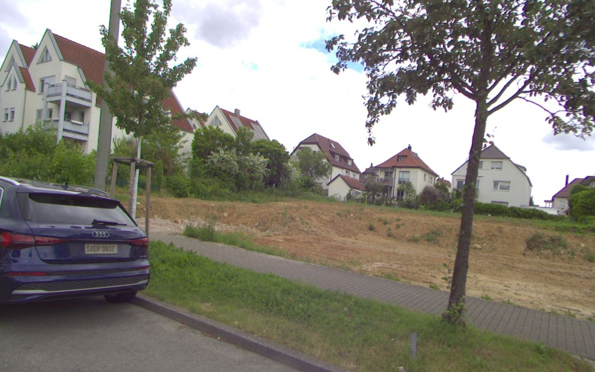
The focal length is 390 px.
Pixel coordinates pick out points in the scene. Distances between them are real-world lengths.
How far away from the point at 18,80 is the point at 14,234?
40188 mm

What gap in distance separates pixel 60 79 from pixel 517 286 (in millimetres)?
37146

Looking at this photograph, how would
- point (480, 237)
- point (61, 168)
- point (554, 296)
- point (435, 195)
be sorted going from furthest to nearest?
point (435, 195)
point (480, 237)
point (61, 168)
point (554, 296)

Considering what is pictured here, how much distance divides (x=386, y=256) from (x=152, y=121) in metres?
9.30

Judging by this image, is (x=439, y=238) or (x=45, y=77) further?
(x=45, y=77)

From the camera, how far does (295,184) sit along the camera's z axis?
47.8 m

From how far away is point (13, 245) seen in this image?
3776mm

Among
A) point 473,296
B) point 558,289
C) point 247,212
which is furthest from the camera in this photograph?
point 247,212

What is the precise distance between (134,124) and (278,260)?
4.16 meters

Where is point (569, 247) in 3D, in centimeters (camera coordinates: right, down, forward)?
(1348, 292, 1826)

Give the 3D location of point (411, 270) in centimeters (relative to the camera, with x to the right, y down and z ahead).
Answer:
(309, 221, 1018)

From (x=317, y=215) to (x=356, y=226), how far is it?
2509 mm

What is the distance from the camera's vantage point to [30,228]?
388cm

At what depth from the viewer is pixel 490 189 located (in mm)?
53006

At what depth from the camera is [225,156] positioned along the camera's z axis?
36.7 meters

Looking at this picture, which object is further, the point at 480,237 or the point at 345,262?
the point at 480,237

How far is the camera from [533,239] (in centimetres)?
1908

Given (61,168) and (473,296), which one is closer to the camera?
(473,296)

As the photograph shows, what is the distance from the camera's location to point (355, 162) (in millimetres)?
75408

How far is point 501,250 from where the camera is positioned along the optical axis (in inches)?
752

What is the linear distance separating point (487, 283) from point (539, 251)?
11899 millimetres

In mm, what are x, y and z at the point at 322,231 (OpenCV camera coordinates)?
(1273, 2232, 19489)

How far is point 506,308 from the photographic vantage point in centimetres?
626
